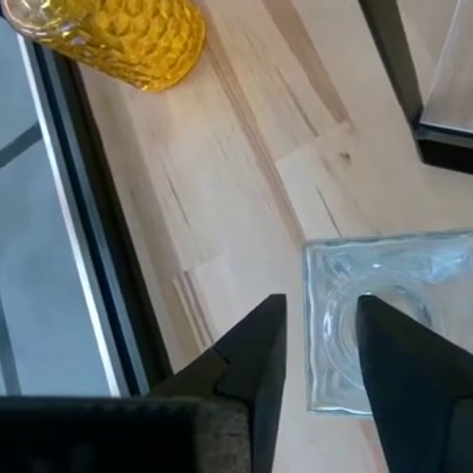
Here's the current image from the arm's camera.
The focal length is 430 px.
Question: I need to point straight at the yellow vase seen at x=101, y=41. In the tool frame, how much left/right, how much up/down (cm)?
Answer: left: 9.6, up: 7.5

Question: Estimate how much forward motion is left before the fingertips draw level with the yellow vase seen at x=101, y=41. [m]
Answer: 0.113

